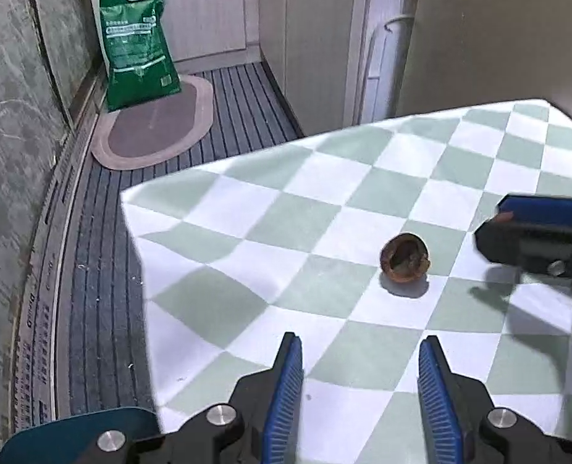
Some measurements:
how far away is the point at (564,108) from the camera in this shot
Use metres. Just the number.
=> 0.236
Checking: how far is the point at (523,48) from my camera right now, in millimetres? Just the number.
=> 263
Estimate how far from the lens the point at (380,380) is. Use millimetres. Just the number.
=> 121
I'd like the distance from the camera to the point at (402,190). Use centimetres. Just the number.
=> 18.4
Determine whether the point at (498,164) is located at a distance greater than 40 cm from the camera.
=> Nope.
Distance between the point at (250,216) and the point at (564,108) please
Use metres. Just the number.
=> 0.264
